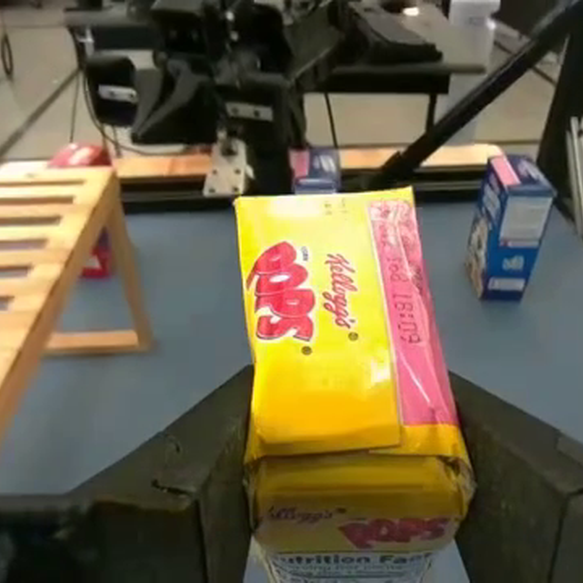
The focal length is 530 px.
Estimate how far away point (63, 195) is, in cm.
34.4
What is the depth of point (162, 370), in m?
0.444
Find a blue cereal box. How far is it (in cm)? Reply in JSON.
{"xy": [507, 232], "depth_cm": 46.2}
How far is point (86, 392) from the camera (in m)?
0.425
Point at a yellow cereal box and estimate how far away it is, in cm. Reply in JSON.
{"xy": [360, 476], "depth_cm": 7.8}
